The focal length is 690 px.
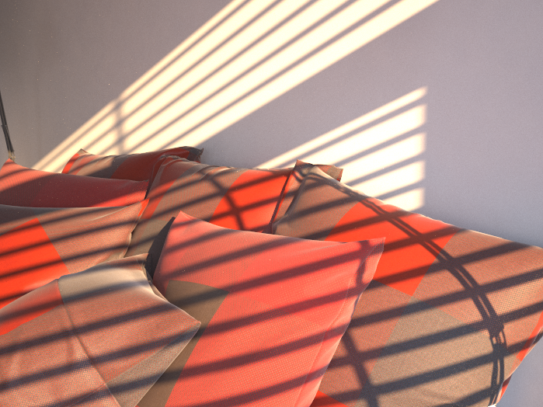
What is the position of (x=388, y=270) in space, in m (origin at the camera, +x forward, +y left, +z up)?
(1.43, -0.25, -0.14)

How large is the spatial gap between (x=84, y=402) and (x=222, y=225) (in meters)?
0.65

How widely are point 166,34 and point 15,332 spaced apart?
147 centimetres

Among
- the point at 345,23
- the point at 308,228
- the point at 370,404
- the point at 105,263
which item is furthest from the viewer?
the point at 345,23

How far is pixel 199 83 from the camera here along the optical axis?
245 centimetres

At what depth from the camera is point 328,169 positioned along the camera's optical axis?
72.3 inches

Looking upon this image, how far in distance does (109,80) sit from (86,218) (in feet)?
3.53

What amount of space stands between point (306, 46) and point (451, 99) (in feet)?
1.74

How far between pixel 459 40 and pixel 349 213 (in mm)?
488

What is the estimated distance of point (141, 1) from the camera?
105 inches

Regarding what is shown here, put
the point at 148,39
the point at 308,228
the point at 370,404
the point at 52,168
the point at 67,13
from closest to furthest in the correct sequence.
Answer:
the point at 370,404 → the point at 308,228 → the point at 148,39 → the point at 67,13 → the point at 52,168

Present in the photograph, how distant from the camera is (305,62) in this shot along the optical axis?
79.9 inches

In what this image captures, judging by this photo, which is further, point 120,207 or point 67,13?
point 67,13

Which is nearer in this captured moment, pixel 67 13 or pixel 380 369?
pixel 380 369

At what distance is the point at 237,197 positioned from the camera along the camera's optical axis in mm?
1879

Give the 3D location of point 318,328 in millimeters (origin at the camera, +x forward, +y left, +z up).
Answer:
(1274, -89, -234)

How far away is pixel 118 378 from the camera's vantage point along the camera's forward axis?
1.35m

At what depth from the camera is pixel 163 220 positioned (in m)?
1.99

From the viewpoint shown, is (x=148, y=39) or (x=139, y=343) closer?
(x=139, y=343)

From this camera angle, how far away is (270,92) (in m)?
2.17

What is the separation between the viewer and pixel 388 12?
1775mm

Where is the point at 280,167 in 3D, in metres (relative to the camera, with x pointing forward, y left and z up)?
(2.18, -0.03, 0.11)

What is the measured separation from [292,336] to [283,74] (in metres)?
1.06
